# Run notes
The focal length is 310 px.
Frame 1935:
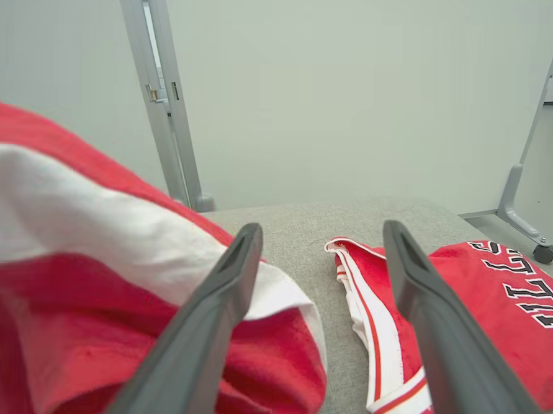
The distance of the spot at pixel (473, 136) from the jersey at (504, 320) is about 74 centimeters.
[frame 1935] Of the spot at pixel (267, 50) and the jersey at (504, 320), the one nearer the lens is the jersey at (504, 320).
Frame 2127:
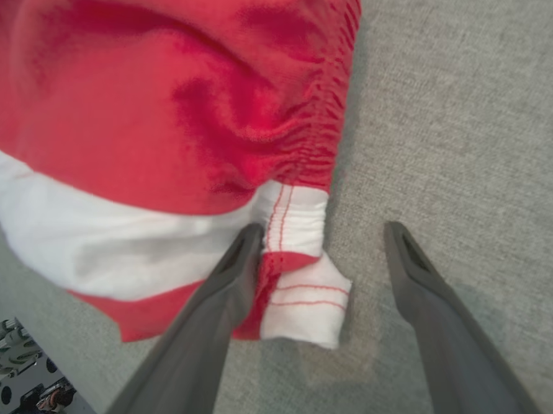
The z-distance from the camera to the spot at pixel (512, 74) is 9 centimeters.
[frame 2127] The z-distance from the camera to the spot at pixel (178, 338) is 7 centimeters.
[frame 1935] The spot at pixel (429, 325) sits 7 centimeters from the camera.
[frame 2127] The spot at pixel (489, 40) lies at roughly 10 centimeters from the camera.
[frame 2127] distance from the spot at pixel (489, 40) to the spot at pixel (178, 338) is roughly 13 centimeters
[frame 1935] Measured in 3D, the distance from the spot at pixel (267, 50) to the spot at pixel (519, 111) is 71 centimeters.
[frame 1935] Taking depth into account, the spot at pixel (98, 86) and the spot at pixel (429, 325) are 69 centimeters apart.
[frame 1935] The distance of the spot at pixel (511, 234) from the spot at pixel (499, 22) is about 66 centimeters.
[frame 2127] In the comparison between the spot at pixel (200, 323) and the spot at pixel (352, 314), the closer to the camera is the spot at pixel (200, 323).
